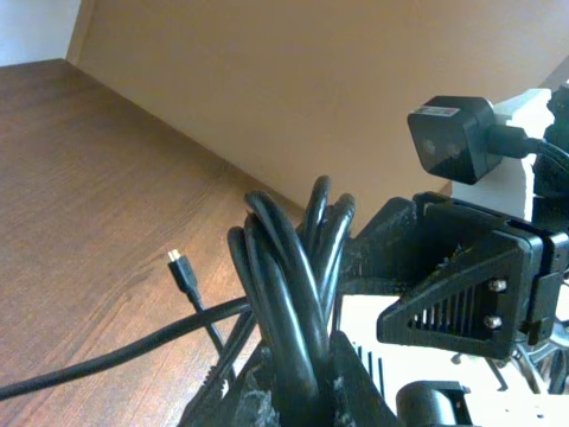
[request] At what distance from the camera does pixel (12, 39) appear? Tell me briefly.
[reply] Along the camera's viewing axis, pixel (12, 39) is 69.5 cm out.
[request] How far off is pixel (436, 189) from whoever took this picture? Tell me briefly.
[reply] Pixel (436, 189) lies at roughly 83.5 cm from the camera.
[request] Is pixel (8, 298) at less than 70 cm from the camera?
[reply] Yes
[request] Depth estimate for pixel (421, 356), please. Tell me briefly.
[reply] The z-distance from the camera to pixel (421, 356) is 66.8 cm.
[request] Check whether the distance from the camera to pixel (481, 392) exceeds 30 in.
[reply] No
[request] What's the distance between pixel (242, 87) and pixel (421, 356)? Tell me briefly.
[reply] The Euclidean distance from pixel (242, 87) to pixel (421, 356) measures 63.6 cm.
